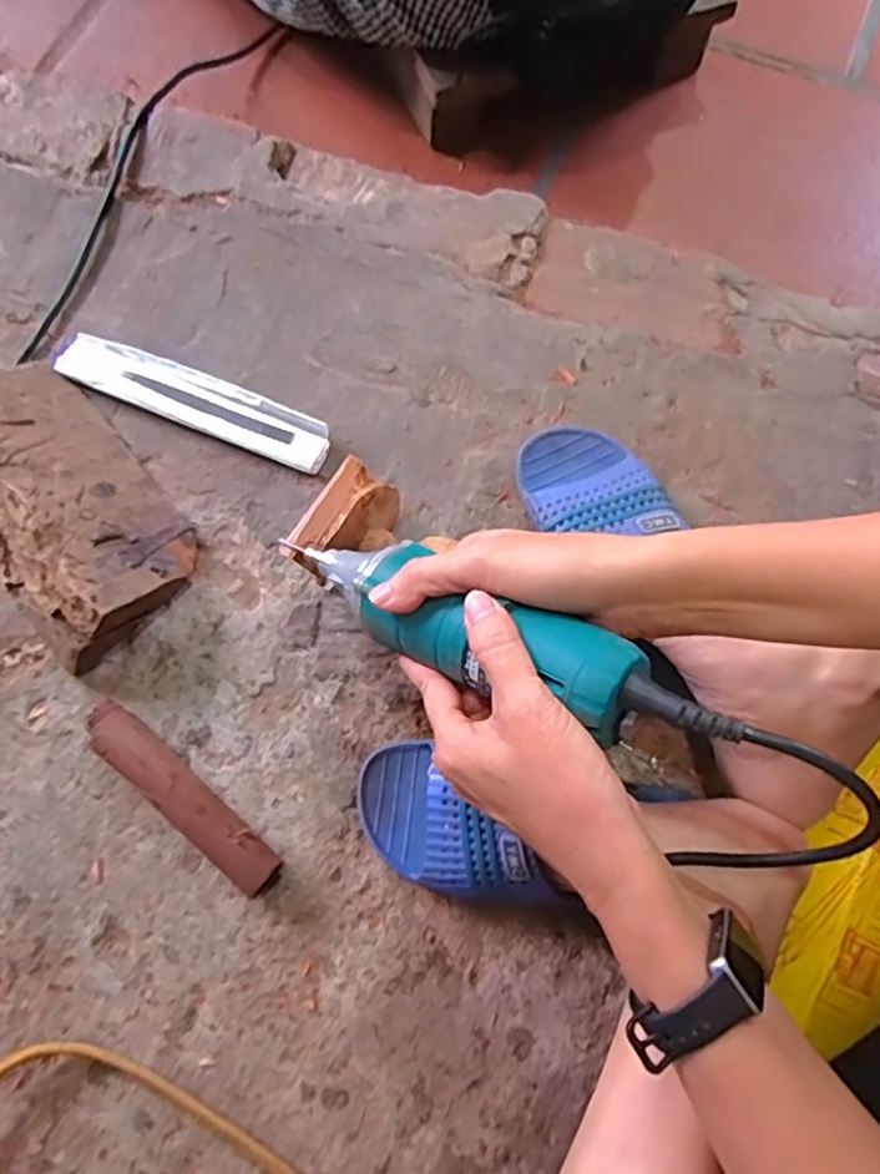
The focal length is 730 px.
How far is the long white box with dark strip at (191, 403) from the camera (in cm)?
54.6
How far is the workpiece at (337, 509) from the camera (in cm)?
45.7
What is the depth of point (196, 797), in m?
0.45
